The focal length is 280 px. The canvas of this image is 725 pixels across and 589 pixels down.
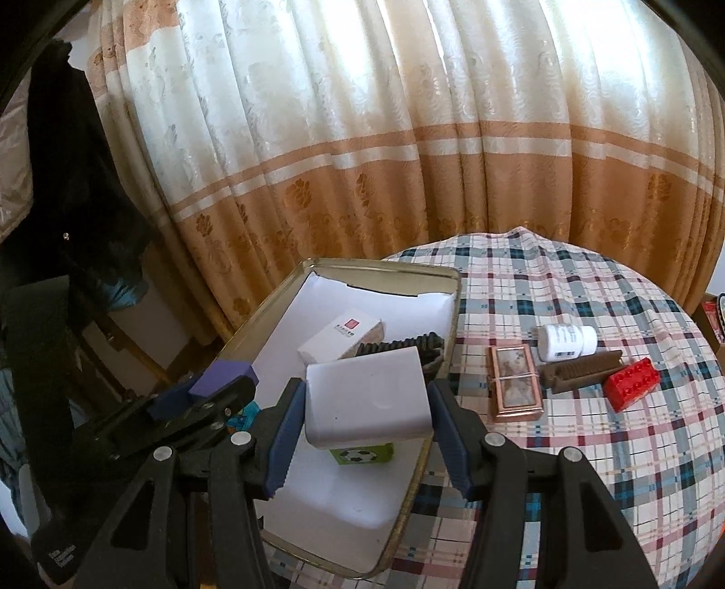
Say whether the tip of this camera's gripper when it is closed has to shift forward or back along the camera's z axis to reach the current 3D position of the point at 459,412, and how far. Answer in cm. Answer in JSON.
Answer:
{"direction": "back", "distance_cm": 4.0}

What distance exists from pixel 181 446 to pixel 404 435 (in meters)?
0.094

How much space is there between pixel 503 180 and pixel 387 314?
385 millimetres

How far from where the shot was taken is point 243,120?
21.17 inches

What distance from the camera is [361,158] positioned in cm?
54.3

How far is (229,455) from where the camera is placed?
0.066 meters

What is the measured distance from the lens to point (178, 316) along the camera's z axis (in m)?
1.127

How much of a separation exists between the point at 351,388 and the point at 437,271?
21.4 cm

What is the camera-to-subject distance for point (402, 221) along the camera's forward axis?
2.028 feet

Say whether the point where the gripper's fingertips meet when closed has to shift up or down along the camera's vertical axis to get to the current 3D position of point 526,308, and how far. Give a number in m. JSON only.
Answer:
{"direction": "up", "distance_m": 0.040}

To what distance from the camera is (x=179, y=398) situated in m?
0.155

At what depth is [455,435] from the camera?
0.262 ft

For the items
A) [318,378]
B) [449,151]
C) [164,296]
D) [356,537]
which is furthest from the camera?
[164,296]

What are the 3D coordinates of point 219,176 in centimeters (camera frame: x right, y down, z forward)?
(-45.9, -42.8, 71.6)

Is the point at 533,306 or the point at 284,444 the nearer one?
the point at 284,444

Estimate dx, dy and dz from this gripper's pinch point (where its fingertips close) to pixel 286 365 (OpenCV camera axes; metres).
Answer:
(-0.081, 0.017, 0.142)

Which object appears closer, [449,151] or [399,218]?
[449,151]

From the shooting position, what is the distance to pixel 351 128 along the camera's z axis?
1.627ft

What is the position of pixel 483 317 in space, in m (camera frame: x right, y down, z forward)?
(0.129, 0.006, 0.286)

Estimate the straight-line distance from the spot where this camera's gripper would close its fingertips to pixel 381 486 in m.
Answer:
0.095

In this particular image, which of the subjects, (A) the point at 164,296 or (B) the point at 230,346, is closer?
(B) the point at 230,346

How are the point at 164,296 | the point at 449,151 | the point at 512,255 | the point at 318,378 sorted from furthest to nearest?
the point at 164,296
the point at 449,151
the point at 512,255
the point at 318,378

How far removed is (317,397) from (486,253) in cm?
33.7

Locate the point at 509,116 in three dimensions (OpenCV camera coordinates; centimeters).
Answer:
(26.8, -36.3, 37.0)

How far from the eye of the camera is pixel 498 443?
0.071 m

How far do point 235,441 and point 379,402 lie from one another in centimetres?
5.6

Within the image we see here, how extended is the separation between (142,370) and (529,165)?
1287 mm
